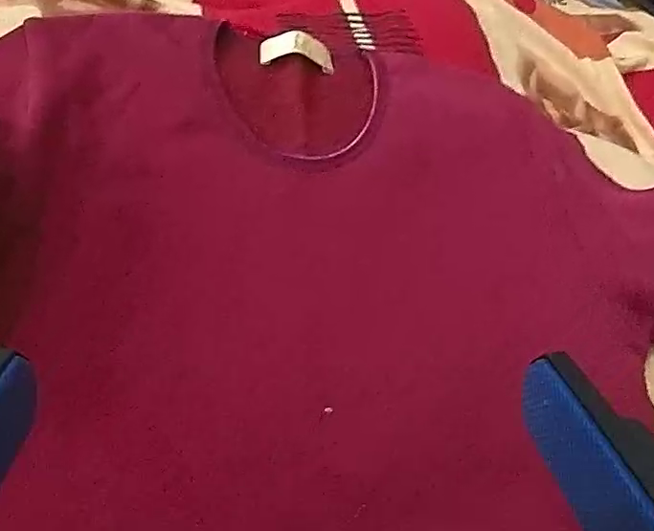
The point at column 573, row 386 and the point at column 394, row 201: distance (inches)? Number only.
8.5
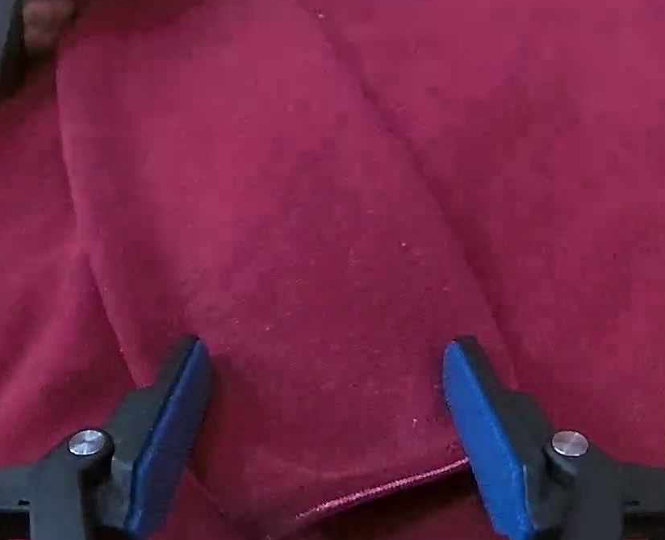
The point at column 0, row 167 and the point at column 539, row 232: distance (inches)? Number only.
8.3
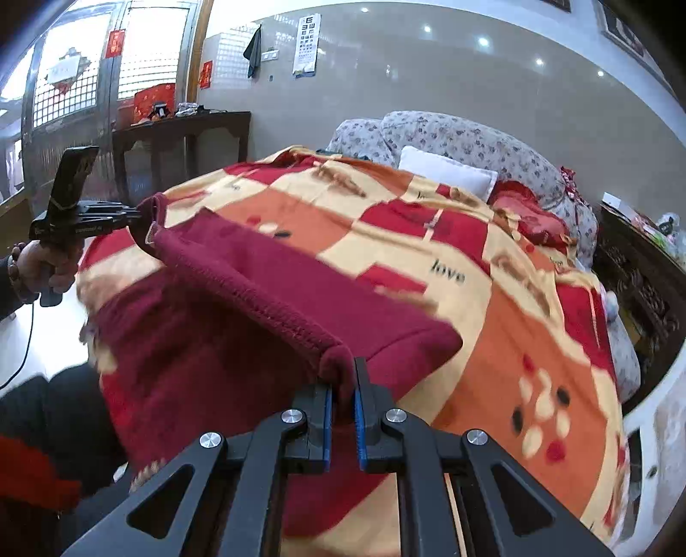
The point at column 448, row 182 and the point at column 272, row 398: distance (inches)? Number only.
38.2
